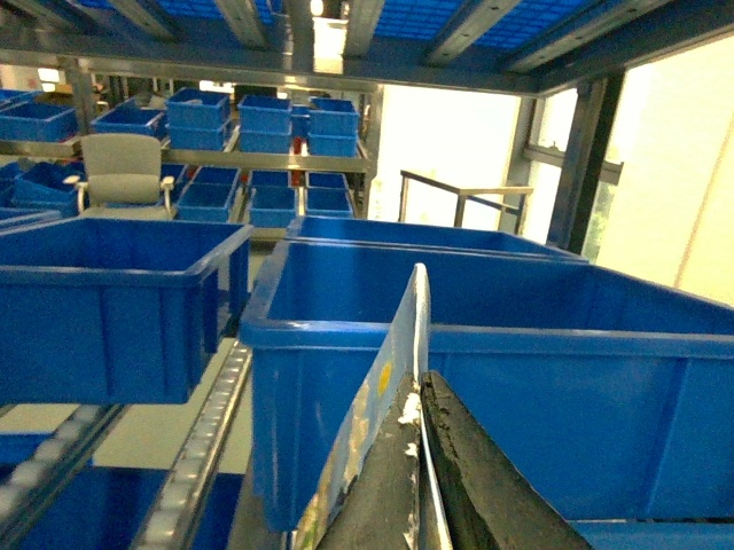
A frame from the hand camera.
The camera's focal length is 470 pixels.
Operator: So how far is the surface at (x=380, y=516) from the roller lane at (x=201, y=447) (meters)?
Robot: Looks like 0.498 m.
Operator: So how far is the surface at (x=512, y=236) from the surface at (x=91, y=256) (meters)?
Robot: Looks like 0.820 m.
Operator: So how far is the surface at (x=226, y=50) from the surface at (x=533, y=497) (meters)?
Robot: Looks like 0.886 m.
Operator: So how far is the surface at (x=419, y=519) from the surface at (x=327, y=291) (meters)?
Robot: Looks like 0.581 m.
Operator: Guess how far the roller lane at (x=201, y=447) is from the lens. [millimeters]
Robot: I'd say 500 mm.
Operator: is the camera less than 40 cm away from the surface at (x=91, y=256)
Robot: no
